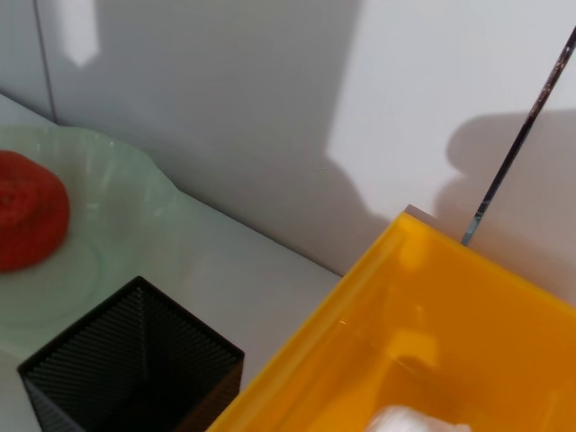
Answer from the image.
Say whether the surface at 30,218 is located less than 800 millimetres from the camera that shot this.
Yes

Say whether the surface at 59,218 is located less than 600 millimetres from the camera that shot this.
Yes

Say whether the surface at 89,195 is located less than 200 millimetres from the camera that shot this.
No

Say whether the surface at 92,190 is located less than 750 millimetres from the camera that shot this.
Yes

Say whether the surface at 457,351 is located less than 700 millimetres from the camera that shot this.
Yes

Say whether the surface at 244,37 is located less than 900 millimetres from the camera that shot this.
Yes

